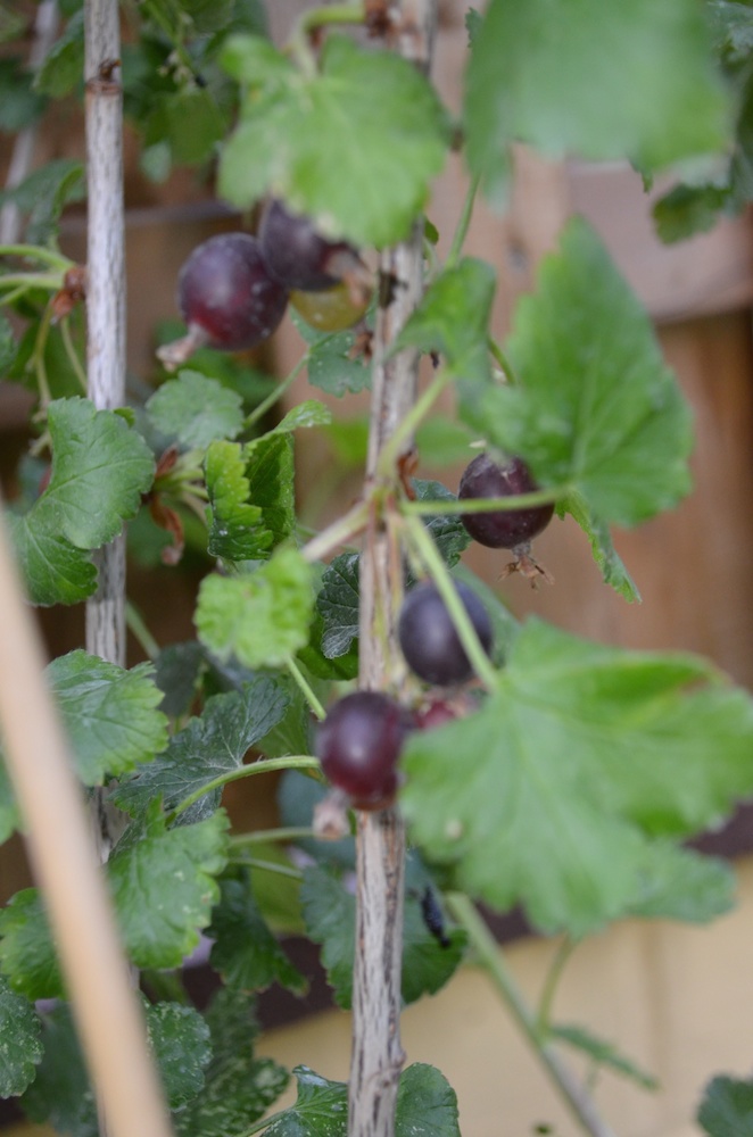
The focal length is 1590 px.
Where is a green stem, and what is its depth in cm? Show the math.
Location: (452, 602)
Edge pixels: (408, 517), (495, 688)
Size in the image = √((495 - 408)² + (688 - 517)²) = 192 px
Physical size ≈ 2.2 cm
Depth = focal length × physical size / size in the image = 1590 × 2.2 / 192 = 18.2 cm
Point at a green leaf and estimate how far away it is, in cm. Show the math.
Location: (592, 389)
Edge pixels: (568, 225), (615, 570)
Size in the image = √((615 - 568)² + (570 - 225)²) = 348 px
Physical size ≈ 4.1 cm
Depth = focal length × physical size / size in the image = 1590 × 4.1 / 348 = 18.7 cm
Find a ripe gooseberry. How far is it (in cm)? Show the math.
Location: (363, 747)
Edge pixels: (362, 808), (365, 691)
Size in the image = √((365 - 362)² + (808 - 691)²) = 117 px
Physical size ≈ 1.4 cm
Depth = focal length × physical size / size in the image = 1590 × 1.4 / 117 = 19.0 cm
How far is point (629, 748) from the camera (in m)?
0.18
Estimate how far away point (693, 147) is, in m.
0.17
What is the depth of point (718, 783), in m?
0.17
